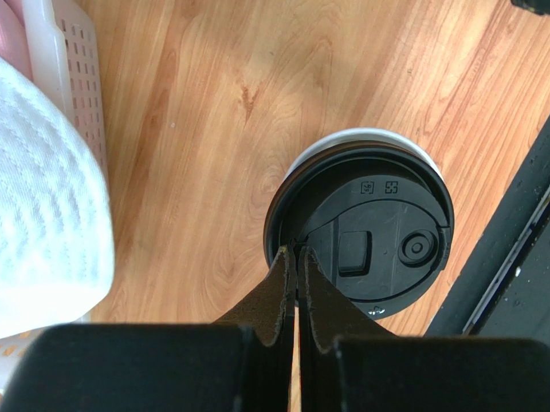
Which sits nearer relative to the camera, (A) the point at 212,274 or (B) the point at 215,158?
(B) the point at 215,158

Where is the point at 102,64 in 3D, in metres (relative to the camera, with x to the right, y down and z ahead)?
(-0.125, -0.104, 0.280)

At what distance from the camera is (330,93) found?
0.264m

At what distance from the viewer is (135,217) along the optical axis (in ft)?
1.019

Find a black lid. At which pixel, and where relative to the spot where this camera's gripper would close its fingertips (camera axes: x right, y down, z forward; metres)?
(363, 227), offset (0.027, -0.011, 0.003)

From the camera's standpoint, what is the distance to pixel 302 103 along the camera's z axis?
0.269 m

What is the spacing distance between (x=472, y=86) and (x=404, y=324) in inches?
7.61

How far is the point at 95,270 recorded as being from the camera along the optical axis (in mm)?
188

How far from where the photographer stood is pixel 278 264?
118 millimetres

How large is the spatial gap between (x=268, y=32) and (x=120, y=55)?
0.361ft

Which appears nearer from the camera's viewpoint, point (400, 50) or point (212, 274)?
point (400, 50)

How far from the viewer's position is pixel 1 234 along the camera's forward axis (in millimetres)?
153

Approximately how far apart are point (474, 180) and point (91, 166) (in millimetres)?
249

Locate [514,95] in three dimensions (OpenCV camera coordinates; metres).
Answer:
(0.167, -0.078, 0.248)

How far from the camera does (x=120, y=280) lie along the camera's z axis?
32.9 centimetres

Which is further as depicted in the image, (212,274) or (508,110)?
(212,274)

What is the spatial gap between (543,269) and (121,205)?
0.340m

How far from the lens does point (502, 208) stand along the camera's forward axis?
272mm
